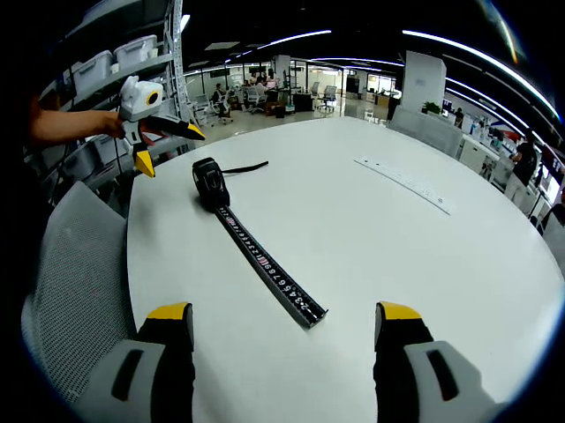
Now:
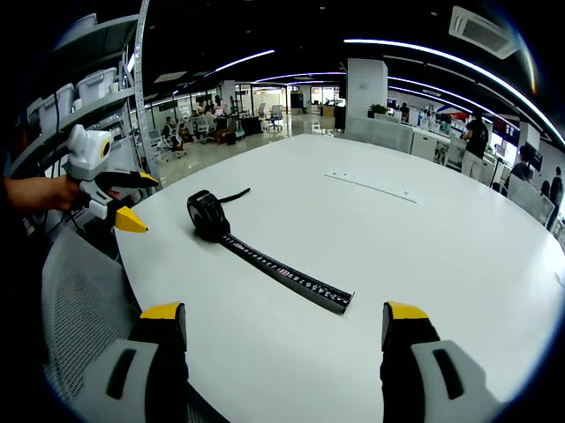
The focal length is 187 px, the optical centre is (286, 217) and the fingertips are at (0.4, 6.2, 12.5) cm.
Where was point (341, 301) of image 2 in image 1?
[310, 315]
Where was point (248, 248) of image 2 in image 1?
[239, 225]
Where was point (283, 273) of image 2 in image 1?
[261, 262]
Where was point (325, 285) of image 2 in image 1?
[300, 288]
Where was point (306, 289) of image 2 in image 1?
[277, 288]
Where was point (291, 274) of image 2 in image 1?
[269, 265]
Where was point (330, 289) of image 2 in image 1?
[304, 295]
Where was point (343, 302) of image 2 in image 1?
[312, 316]
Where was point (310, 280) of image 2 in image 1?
[286, 278]
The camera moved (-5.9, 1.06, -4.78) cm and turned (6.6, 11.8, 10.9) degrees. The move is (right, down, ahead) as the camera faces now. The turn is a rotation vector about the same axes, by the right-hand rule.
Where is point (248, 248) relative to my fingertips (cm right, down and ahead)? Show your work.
In image 1: (239, 225)
Lens distortion: small
Without the rotation = (239, 225) rotated by (-6.6, -11.8, -10.9) degrees = (199, 262)
Parallax in x = 199 - 248 = -49 px
Pixels from centre = 199 - 286 = -87 px
Depth = (focal length * move right - pixels from centre * move ahead) / parallax = (187 * (-5.9) - (-87) * (-4.78)) / (-49) = (-1103.3 - 415.86) / (-49) = -1519.16 / (-49) = 31.0 cm
Right of the camera ≈ -6.4 cm
Down from the camera ≈ 5.3 cm
From the fingertips = (right, down, depth) - fingertips = (-6.4, 5.3, 31.0) - (0.4, 6.2, 12.5) = (-6.8, -0.9, 18.5) cm
If I closed now, would that point be between the fingertips? no
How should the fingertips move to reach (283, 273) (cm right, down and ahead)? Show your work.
In image 1: (261, 262)
Lens distortion: small
Without the rotation = (261, 262) rotated by (-6.6, -11.8, -10.9) degrees = (231, 296)
Parallax in x = 231 - 283 = -52 px
Pixels from centre = 231 - 286 = -55 px
Depth = (focal length * move right - pixels from centre * move ahead) / parallax = (187 * (-5.9) - (-55) * (-4.78)) / (-52) = (-1103.3 - 262.9) / (-52) = -1366.2 / (-52) = 26.3 cm
Right of the camera ≈ -0.3 cm
Down from the camera ≈ 8.1 cm
From the fingertips = (right, down, depth) - fingertips = (-0.3, 8.1, 26.3) - (0.4, 6.2, 12.5) = (-0.7, 1.9, 13.8) cm
If I closed now, would that point be between the fingertips? no
